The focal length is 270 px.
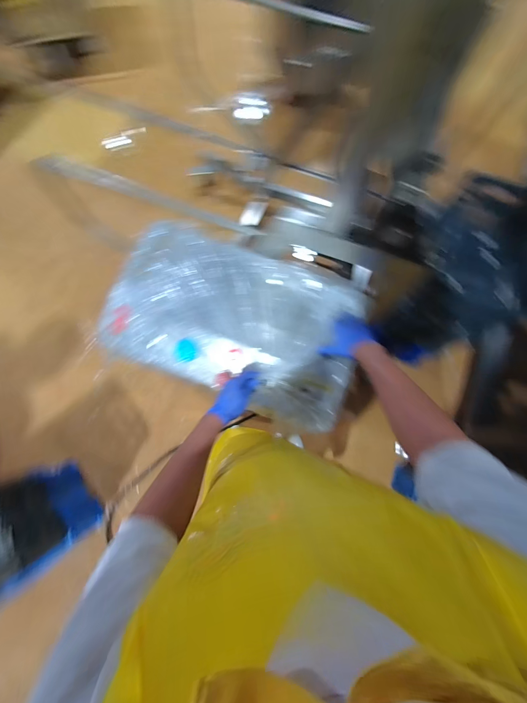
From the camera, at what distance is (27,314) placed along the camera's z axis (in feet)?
5.239

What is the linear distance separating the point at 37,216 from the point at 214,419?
69.05 inches

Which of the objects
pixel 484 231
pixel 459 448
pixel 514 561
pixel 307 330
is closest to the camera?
pixel 514 561

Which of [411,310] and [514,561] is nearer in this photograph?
[514,561]

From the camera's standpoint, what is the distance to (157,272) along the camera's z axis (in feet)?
2.505

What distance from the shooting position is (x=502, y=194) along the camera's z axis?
1.048 m

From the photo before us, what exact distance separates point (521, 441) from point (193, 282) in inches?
68.76

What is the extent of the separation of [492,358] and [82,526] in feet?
6.927

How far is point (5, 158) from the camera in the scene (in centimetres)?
155.7

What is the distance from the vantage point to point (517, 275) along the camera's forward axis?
112.9cm

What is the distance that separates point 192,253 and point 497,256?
4.093ft

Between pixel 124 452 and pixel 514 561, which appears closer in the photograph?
pixel 514 561

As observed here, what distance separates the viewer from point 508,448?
4.599 ft

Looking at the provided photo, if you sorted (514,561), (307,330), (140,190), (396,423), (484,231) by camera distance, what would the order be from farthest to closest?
(484,231) > (140,190) > (307,330) > (396,423) > (514,561)

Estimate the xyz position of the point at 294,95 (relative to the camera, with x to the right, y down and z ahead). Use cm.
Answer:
(21.9, -180.5, 191.2)

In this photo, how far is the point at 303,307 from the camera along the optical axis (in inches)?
29.84

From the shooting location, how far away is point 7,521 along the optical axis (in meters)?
0.917

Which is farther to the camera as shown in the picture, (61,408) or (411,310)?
(61,408)

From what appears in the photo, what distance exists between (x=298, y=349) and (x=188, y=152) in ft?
6.831

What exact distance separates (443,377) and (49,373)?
224.2 centimetres

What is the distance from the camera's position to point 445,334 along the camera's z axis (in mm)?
1168

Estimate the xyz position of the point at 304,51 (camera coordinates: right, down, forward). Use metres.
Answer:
(0.241, -1.766, 1.598)

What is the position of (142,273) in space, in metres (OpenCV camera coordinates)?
(-0.340, -0.220, 0.761)
